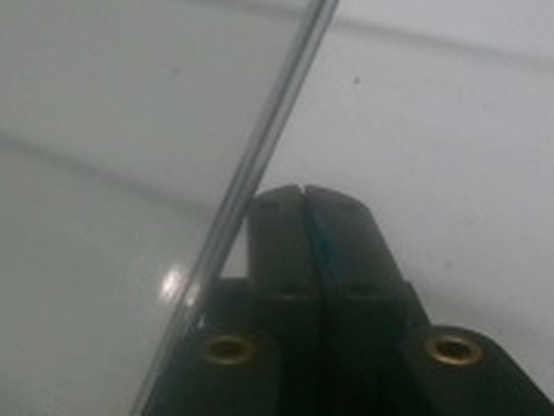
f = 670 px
From the viewpoint of this shot, is the spot at pixel (330, 50) under 10 cm away?
Options: Yes | No
No
How far off is the spot at pixel (4, 100) from whoever took this picture?
Options: 20.7 cm | 37.1 cm | 11.5 cm
20.7 cm
Estimate the camera's range to the spot at pixel (23, 275).
Options: 16.2 cm | 26.8 cm | 44.5 cm | 73.8 cm
16.2 cm
What's the camera's distance to the spot at pixel (549, 174)?
Options: 15.4 cm | 22.7 cm | 33.4 cm | 10.4 cm
15.4 cm
From the camera, how far is the spot at pixel (244, 44)?
Options: 20.1 cm | 39.1 cm | 10.4 cm | 76.0 cm
20.1 cm
